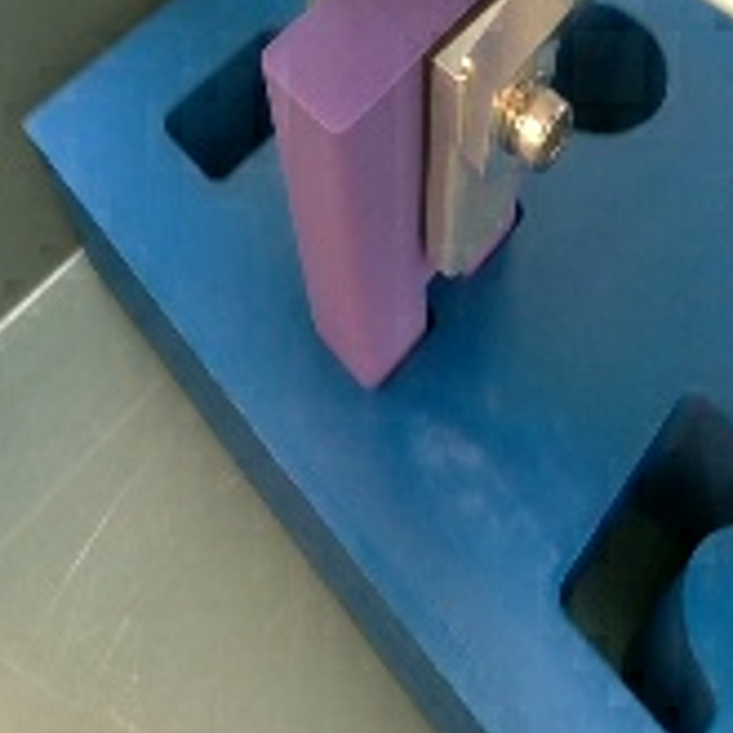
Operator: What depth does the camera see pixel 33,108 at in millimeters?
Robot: around 219mm
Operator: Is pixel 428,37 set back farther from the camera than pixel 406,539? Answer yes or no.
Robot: no
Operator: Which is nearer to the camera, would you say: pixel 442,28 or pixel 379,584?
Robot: pixel 442,28
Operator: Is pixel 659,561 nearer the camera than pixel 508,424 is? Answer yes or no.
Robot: no
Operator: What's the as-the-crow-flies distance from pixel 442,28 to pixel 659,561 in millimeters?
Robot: around 127mm
